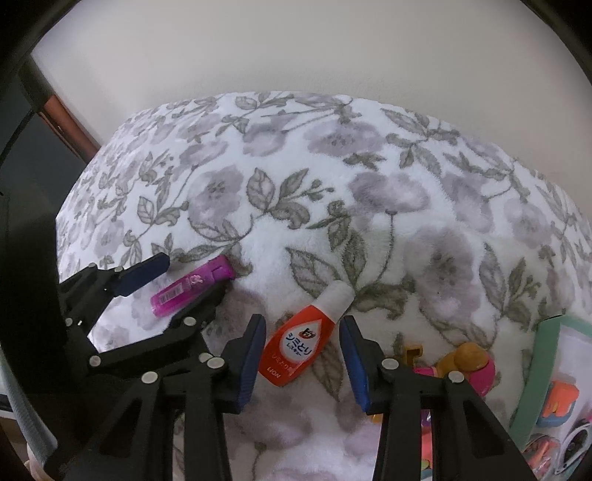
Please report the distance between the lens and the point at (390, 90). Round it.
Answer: Around 0.21 metres.
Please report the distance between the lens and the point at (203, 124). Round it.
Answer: Around 0.26 metres.
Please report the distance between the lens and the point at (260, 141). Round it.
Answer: Around 0.22 metres.
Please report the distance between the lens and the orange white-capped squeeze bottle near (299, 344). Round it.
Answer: Around 0.13 metres.
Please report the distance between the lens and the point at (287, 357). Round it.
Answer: Around 0.12 metres.
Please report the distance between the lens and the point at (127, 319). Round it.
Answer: Around 0.17 metres.
